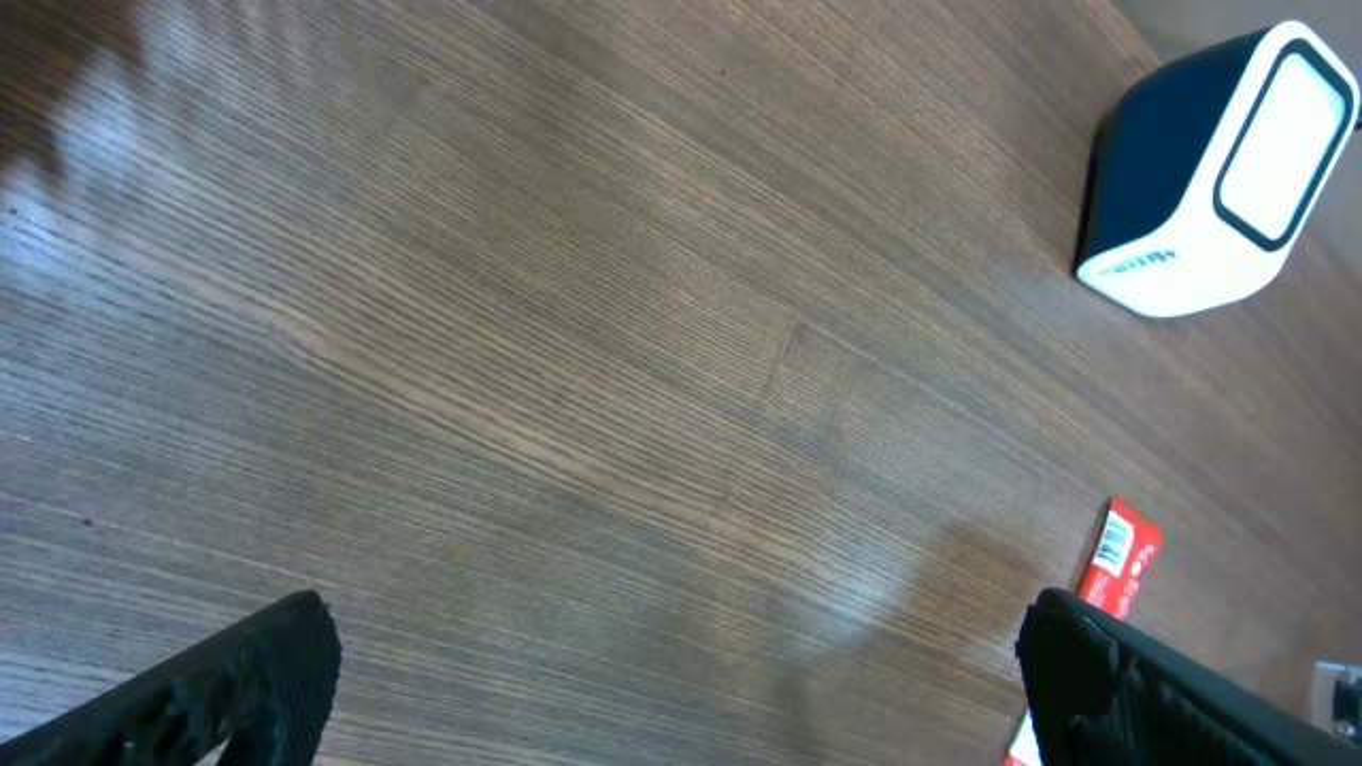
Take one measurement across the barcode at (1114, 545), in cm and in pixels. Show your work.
True size ≈ 2.9 cm
Edge pixels: (1107, 568), (1123, 520)
Size in the image = √((1123 - 1107)² + (568 - 520)²) = 51 px
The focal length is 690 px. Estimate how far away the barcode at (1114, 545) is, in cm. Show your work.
Depth = focal length × true size / size in the image = 690 × 2.9 / 51 = 39.2 cm
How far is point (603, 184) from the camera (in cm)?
25.2
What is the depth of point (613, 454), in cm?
24.8
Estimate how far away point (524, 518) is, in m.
0.232
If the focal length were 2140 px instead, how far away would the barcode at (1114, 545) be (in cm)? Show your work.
Depth = focal length × true size / size in the image = 2140 × 2.9 / 51 = 121.7 cm
